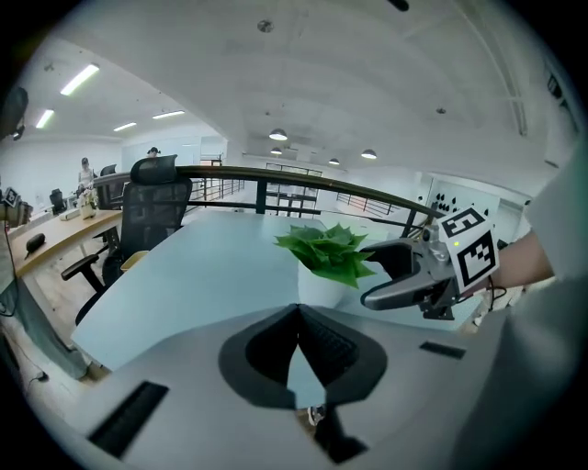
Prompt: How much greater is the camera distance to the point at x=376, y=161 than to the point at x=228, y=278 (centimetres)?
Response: Approximately 458 centimetres.

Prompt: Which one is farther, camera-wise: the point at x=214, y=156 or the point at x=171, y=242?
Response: The point at x=214, y=156.

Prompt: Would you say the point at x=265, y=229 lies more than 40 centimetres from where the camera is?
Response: Yes.

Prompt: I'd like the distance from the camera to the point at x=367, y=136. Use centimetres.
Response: Approximately 432 centimetres.

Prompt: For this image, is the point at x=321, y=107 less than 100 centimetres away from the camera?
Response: No.

